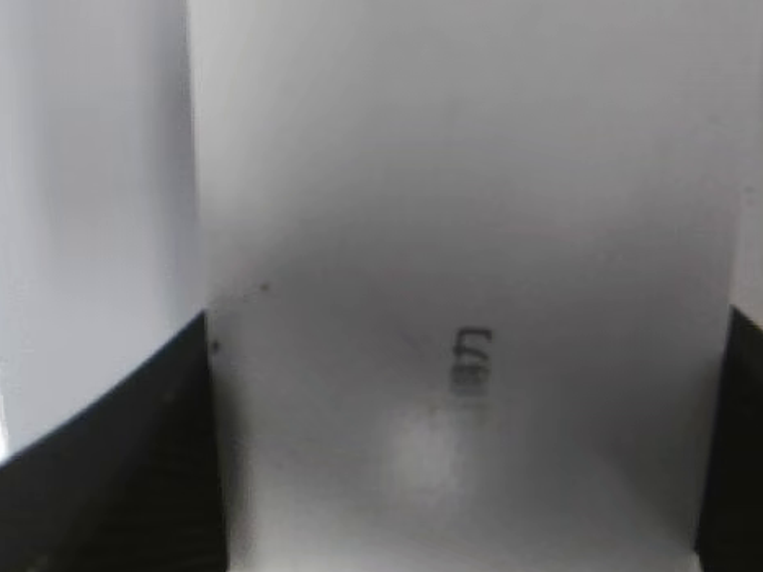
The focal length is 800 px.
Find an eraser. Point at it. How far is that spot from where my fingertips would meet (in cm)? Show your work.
Where the fingertips would meet: pixel (461, 337), depth ≈ 12.1 cm
Eraser: pixel (474, 183), depth ≈ 8.8 cm
Forward = object depth - fingertip depth = 8.8 - 12.1 = -3.3 cm
Right of the fingertips ≈ 0.2 cm
Down from the fingertips ≈ -2.4 cm
Straight-line distance = √(forward² + right² + down²) = √((-3.3)² + 0.2² + (-2.4)²) = 4.1 cm
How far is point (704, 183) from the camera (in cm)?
8.9
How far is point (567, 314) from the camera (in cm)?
9.1
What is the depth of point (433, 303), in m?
0.09
